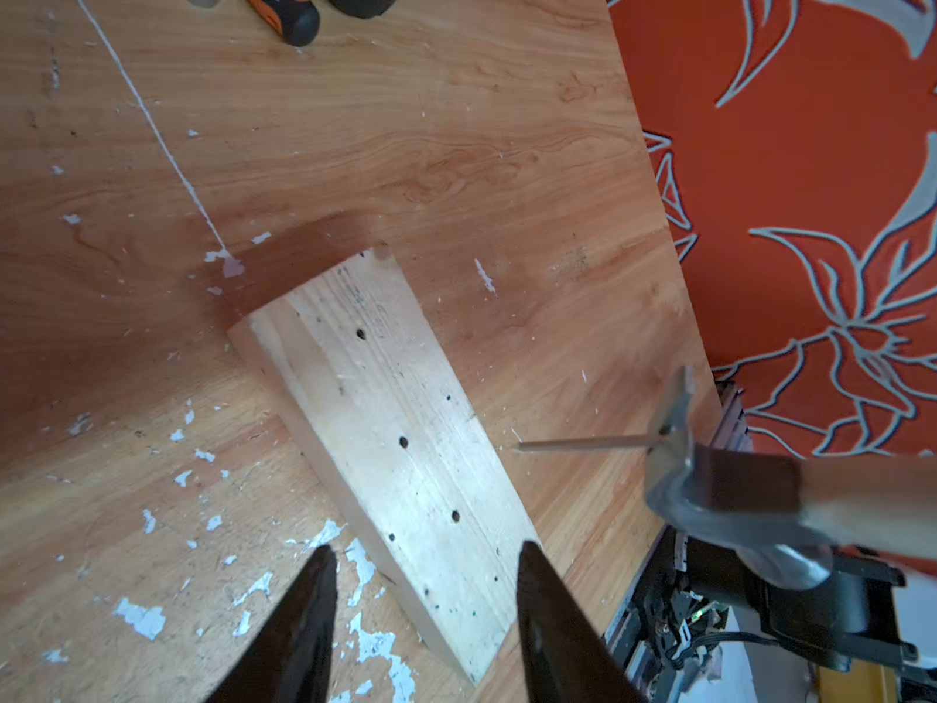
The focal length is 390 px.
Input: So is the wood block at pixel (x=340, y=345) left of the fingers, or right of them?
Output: Left
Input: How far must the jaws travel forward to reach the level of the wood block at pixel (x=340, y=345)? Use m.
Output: 0.092 meters
